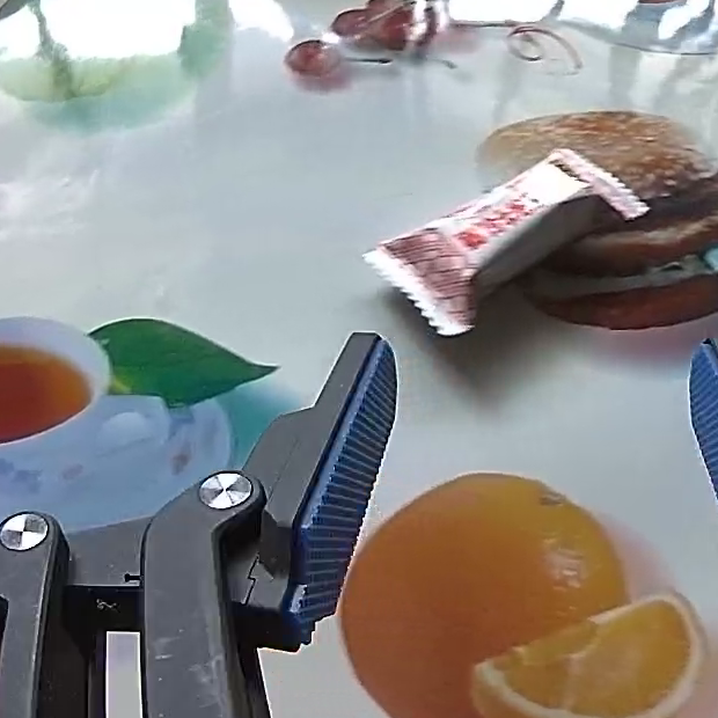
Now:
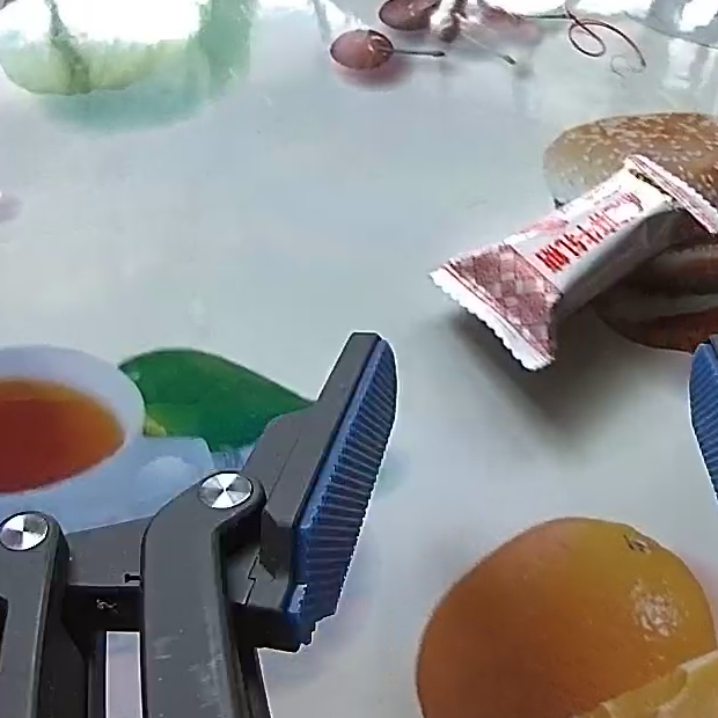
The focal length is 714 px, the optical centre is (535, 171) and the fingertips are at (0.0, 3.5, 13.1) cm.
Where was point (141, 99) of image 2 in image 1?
[116, 104]
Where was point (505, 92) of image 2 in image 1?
[445, 94]
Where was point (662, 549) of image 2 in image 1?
[574, 505]
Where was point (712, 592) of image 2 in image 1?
[625, 550]
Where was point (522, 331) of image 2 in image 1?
[443, 303]
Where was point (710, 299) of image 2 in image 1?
[632, 280]
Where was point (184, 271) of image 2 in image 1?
[152, 254]
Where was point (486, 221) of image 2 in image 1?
[418, 208]
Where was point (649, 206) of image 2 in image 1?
[565, 193]
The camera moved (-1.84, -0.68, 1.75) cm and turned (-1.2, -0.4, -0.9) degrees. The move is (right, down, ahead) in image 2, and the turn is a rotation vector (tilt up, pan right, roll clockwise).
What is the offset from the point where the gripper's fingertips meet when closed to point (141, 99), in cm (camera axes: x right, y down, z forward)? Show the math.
Match in image 1: (116, 104)
Lens distortion: too large to triangulate
Estimated depth ≈ 17.3 cm
Right of the camera ≈ -10.8 cm
Down from the camera ≈ -2.0 cm
Offset = (right, down, depth) - fingertips = (-10.8, -2.0, 17.3) - (0.0, 3.5, 13.1) = (-10.8, -5.5, 4.2) cm
If I closed now, would that point be between the fingertips? no
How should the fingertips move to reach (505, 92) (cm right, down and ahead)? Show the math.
Match in image 1: (445, 94)
Lens distortion: small
Without the rotation = (445, 94) rotated by (1.2, 0.4, 0.9) degrees = (451, 78)
Shift in x = 451 - 505 = -54 px
Pixels from centre = 451 - 535 = -84 px
Depth = (focal length × move right - pixels from centre × move ahead) / shift = (714 × (-1.84) - (-84) × 1.75) / (-54) = (-1313.76 - (-147)) / (-54) = -1166.76 / (-54) = 21.6 cm
Right of the camera = (x - centre x) × depth / focal length = (505 - 535) × 21.6 / 714 = -0.9 cm
Down from the camera = (y - centre y) × depth / focal length = (92 - 171) × 21.6 / 714 = -2.4 cm
Offset = (right, down, depth) - fingertips = (-0.9, -2.4, 21.6) - (0.0, 3.5, 13.1) = (-0.9, -5.9, 8.5) cm
If I closed now, would that point be between the fingertips? no
